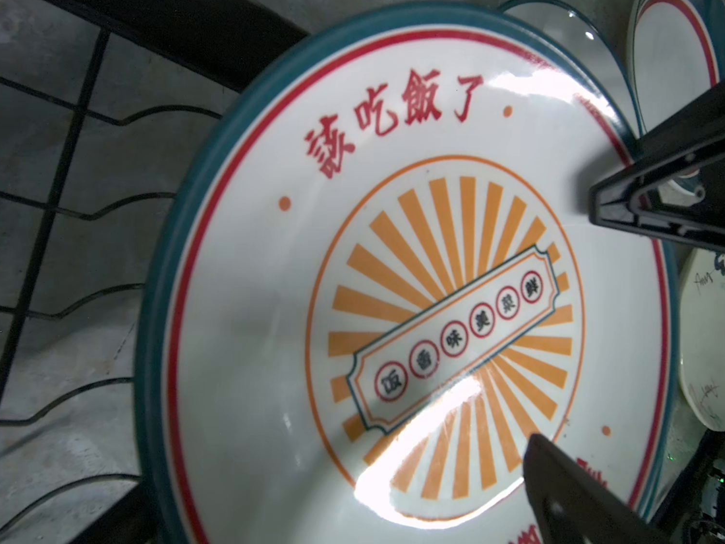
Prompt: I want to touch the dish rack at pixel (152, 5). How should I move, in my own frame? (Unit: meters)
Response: To get to the dish rack: 0.075 m left, 0.111 m up and 0.077 m forward.

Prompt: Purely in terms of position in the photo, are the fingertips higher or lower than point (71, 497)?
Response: The fingertips are higher in the photo.

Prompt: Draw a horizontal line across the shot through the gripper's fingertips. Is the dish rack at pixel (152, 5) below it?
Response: No.

